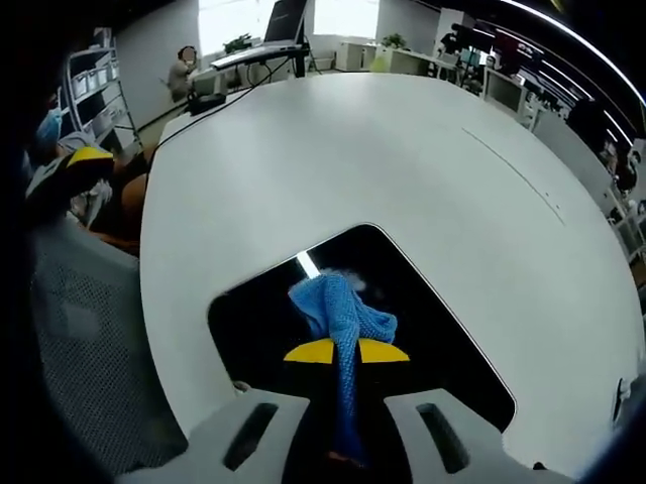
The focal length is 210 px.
Q: Could you estimate how far pixel (213, 139) is from the camera (centimetres)? Just the number.
A: 27.4
Q: How far away from the viewer does pixel (224, 249) sit (centimetres)? Just the number.
A: 16.4
Q: Which has the lower depth value, pixel (352, 343) or pixel (198, 341)?
A: pixel (352, 343)
Q: Give the depth of pixel (164, 213) relative to the camera. Report lengths in centimetres. Just the number.
A: 18.6
Q: Which is nearer to us in this shot, pixel (447, 311) or pixel (430, 218)?
A: pixel (447, 311)
